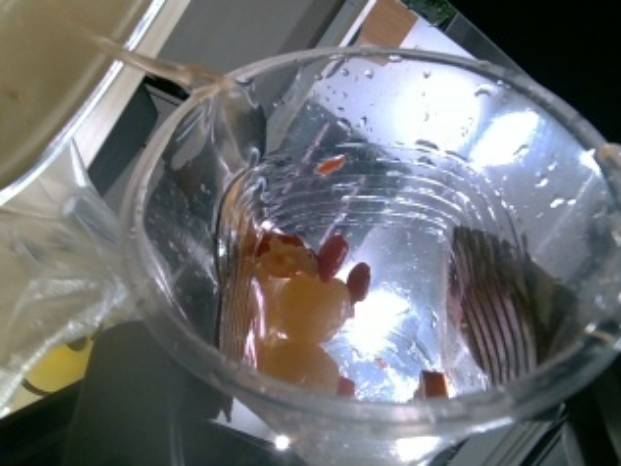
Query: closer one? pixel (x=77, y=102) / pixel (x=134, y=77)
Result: It's pixel (x=77, y=102).
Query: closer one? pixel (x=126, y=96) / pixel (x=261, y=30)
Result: It's pixel (x=126, y=96).
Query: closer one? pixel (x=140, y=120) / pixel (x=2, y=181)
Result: It's pixel (x=2, y=181).
